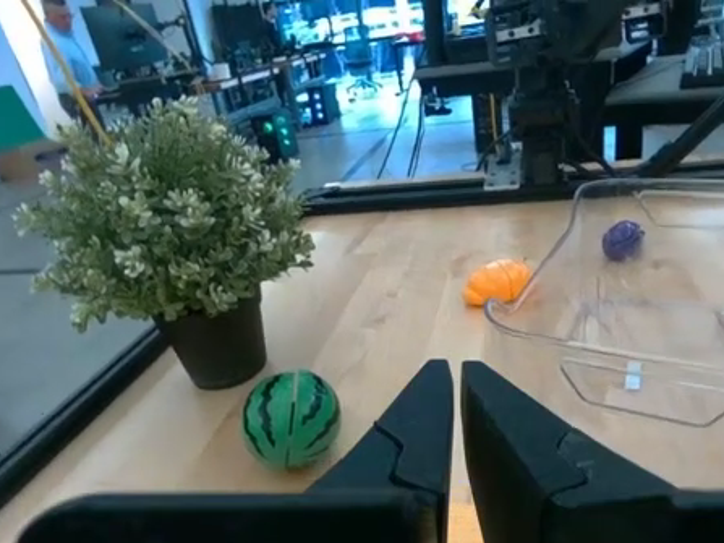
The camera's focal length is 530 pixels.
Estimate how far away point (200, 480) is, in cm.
34.5
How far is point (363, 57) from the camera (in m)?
4.864
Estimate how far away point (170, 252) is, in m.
0.334
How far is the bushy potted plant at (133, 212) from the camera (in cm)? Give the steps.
Real size ≈ 16.5 cm
Edge pixels: (45, 171), (272, 278)
Apparent size = sqrt((272 - 45)^2 + (278 - 171)^2) = 251 px
Distance from the camera = focal length * real size / apparent size = 530 * 16.5 / 251 = 34.8 cm
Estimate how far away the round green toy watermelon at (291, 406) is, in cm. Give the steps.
Real size ≈ 5.8 cm
Edge pixels: (291, 371), (291, 467)
Apparent size = 467 - 371 = 96 px
Distance from the camera = focal length * real size / apparent size = 530 * 5.8 / 96 = 32.0 cm
